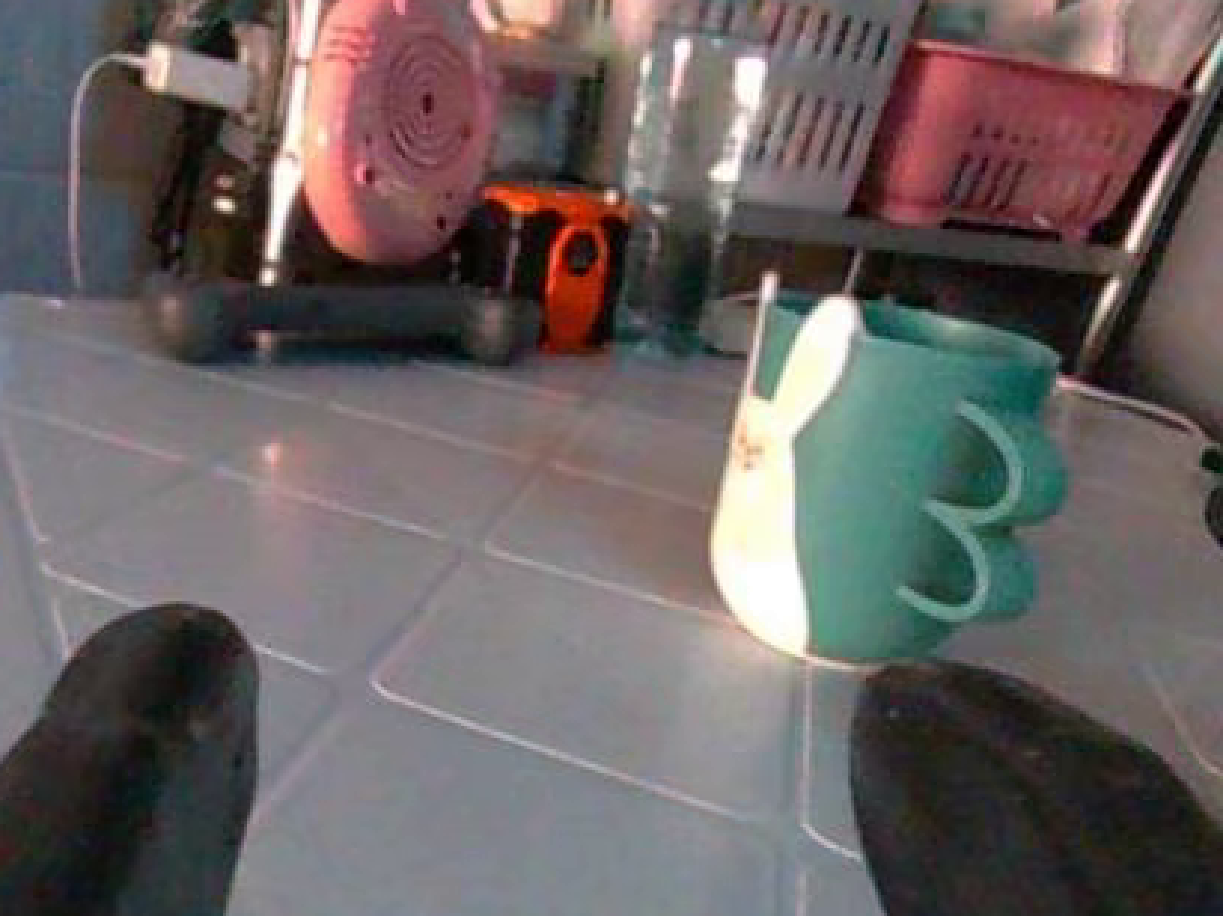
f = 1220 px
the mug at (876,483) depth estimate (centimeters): 31.3
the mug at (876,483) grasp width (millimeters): 89
